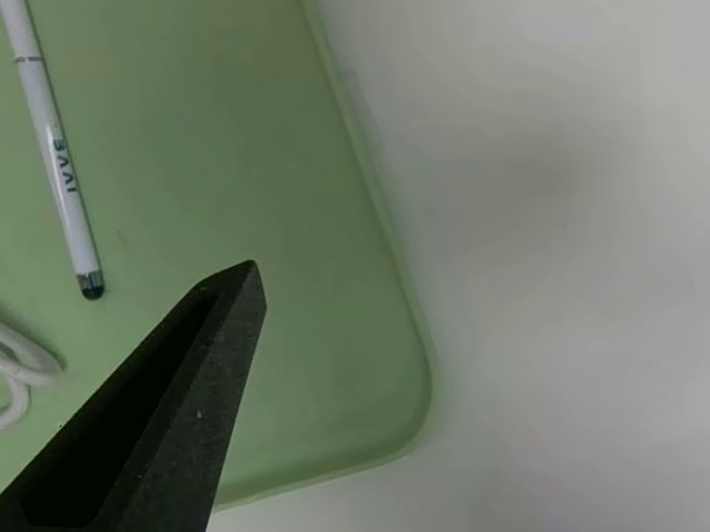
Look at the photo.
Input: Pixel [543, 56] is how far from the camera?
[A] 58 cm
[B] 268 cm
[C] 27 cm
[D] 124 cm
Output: [C] 27 cm
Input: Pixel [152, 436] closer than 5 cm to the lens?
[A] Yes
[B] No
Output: [B] No
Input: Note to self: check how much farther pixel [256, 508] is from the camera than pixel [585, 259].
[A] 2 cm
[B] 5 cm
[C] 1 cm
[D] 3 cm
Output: [B] 5 cm
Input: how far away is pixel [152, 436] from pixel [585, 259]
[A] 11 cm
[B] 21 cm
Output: [B] 21 cm
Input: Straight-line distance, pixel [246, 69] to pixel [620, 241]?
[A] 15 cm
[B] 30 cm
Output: [A] 15 cm
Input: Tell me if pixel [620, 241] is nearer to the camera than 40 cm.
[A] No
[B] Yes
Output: [B] Yes
